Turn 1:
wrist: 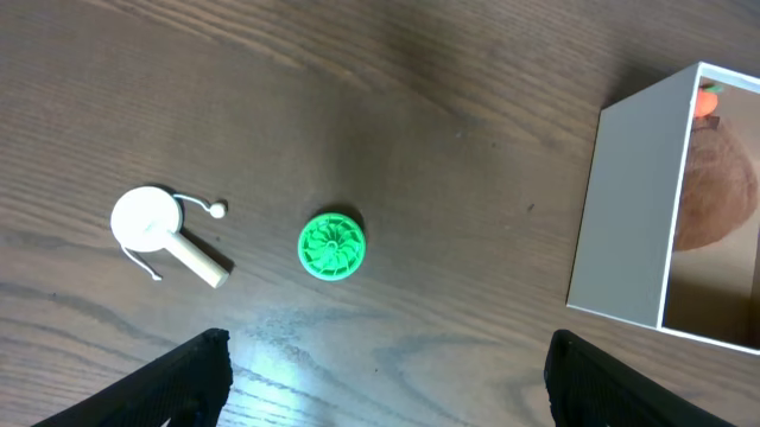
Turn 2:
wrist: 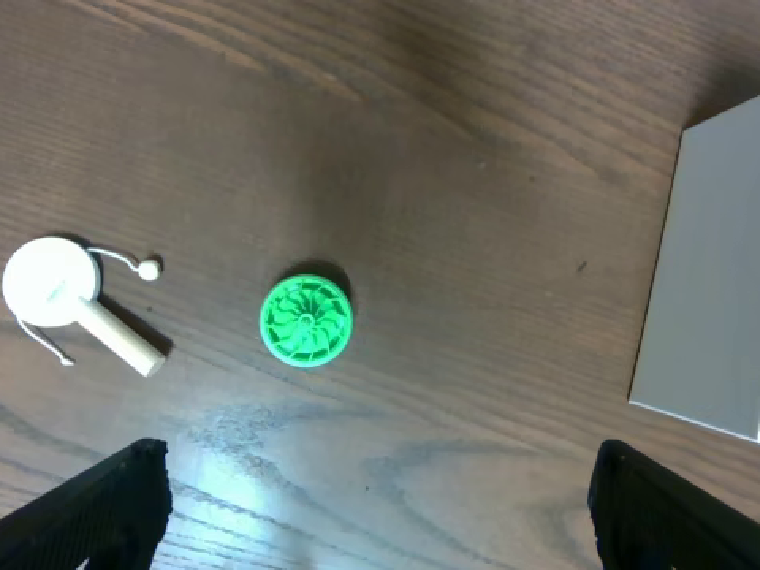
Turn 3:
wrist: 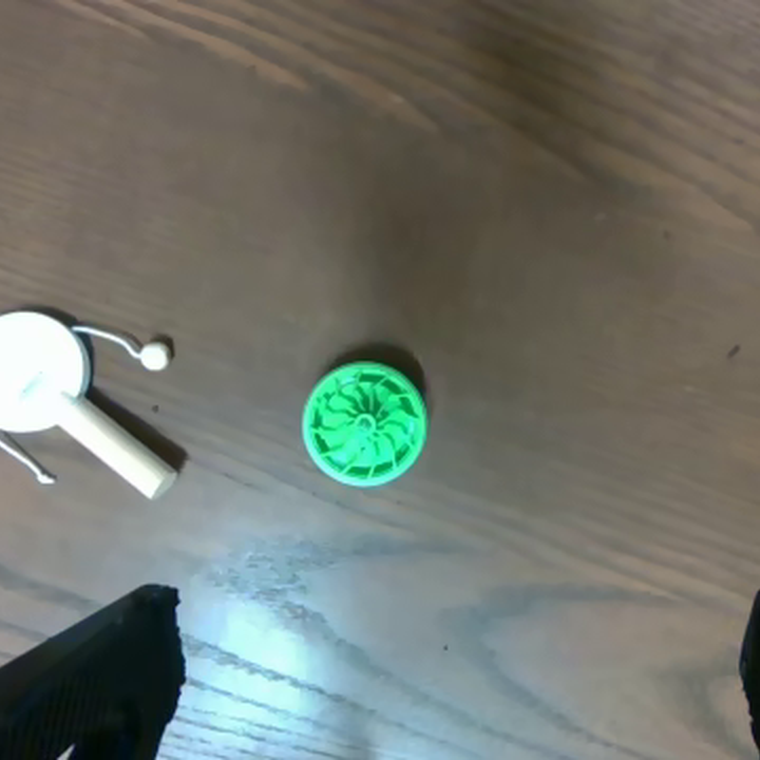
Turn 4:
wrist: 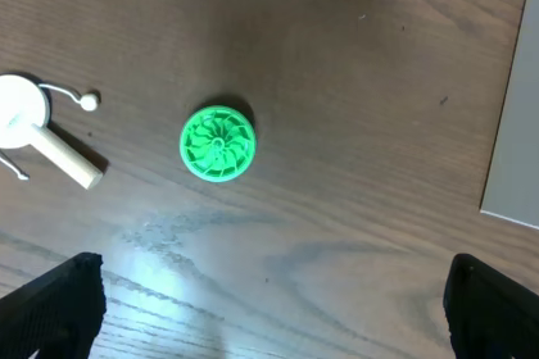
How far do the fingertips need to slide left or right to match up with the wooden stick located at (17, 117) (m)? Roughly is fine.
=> Left 0.17 m
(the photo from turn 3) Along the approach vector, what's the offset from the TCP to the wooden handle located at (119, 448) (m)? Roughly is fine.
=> 0.17 m
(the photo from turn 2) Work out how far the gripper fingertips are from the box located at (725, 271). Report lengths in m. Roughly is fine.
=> 0.27 m
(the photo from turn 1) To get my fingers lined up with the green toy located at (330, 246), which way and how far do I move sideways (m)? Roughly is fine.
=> Left 0.04 m
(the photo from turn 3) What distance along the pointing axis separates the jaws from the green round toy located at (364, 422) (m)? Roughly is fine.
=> 0.18 m
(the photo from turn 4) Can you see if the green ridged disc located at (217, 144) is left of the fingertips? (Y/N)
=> Y
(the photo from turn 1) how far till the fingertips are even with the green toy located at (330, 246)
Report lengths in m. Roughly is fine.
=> 0.18 m
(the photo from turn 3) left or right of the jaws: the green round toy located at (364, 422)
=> Left
